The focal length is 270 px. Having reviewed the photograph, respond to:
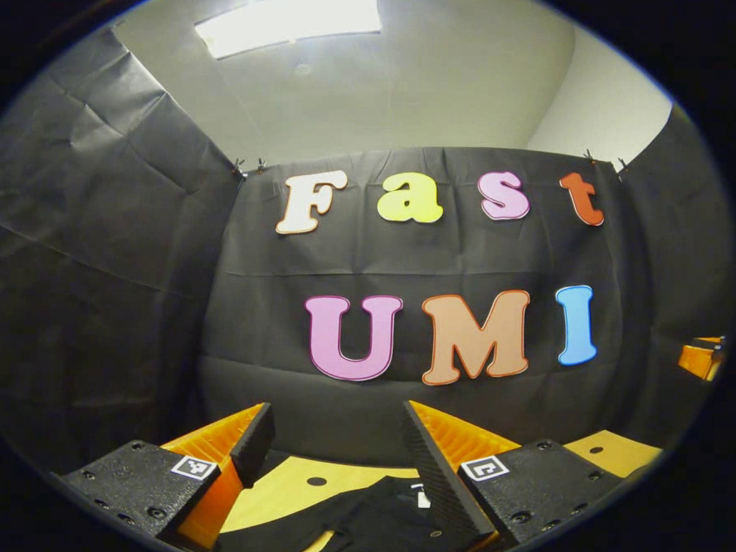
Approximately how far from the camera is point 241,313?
87.1cm

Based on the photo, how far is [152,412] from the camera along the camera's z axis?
18.84 inches

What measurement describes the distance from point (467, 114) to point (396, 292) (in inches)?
75.98

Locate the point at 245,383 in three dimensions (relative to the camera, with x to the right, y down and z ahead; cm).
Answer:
(-41.2, 42.0, 76.1)

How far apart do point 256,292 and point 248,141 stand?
1.925m

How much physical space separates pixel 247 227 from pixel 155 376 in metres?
0.781

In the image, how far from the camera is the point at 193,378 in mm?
739

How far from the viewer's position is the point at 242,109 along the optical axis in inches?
64.07

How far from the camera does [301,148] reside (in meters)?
2.039

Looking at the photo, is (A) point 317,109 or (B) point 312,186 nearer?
(B) point 312,186

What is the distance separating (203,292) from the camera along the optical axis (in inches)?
34.55

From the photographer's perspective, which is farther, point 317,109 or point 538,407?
point 317,109

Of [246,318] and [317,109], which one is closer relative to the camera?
[246,318]

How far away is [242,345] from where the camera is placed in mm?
820

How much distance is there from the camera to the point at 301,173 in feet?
3.630

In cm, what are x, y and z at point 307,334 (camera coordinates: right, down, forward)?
(-19.1, 21.1, 80.2)

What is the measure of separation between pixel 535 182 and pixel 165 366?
1.550 m

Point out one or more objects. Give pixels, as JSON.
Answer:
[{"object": "black garment", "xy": [363, 524]}, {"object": "yellow wooden table", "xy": [296, 484]}]
